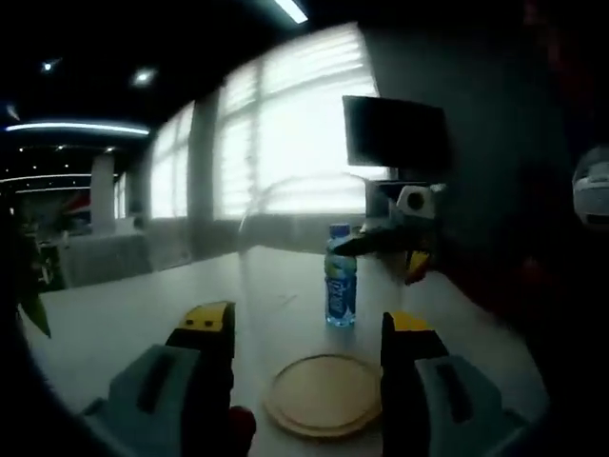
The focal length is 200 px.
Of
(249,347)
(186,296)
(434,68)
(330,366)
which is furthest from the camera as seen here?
(434,68)

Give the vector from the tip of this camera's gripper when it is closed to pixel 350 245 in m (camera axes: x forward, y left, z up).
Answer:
(0.168, -0.063, 0.014)

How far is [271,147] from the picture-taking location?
1.73m

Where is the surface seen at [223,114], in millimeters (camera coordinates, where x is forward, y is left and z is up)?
(2023, 1043, 1271)

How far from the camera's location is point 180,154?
246.3cm

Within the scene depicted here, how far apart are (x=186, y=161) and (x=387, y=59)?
269.2cm

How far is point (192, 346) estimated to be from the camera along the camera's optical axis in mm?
62

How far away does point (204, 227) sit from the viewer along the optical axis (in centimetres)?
218.2

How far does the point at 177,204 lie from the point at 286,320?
284.9cm

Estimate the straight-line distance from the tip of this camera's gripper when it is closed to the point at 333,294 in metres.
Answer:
0.28

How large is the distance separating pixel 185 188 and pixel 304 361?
2823 millimetres

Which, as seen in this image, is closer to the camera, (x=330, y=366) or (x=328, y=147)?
(x=330, y=366)

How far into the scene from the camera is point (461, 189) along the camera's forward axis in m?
0.96

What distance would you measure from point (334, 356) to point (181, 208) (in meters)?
2.90

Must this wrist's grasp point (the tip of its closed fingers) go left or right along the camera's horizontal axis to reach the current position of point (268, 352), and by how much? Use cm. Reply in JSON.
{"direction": "left", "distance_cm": 7.2}

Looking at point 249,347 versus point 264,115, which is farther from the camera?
point 264,115

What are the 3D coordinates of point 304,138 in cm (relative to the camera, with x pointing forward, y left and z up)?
(158.1, 4.2, 68.1)

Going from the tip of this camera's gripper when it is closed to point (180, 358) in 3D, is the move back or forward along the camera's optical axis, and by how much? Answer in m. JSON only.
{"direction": "back", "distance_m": 0.073}

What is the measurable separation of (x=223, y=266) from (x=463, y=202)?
1.39m

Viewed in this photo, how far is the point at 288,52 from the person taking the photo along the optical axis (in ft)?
5.21

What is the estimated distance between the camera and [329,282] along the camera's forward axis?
387 millimetres

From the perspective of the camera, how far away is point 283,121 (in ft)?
5.46

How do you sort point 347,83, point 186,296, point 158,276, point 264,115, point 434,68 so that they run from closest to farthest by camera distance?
1. point 186,296
2. point 158,276
3. point 434,68
4. point 347,83
5. point 264,115

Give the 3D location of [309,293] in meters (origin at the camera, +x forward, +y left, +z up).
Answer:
(0.579, 0.001, -0.219)

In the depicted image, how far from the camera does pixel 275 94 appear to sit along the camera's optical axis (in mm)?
1687

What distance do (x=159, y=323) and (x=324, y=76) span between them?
193.8cm

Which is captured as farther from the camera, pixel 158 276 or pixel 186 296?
pixel 158 276
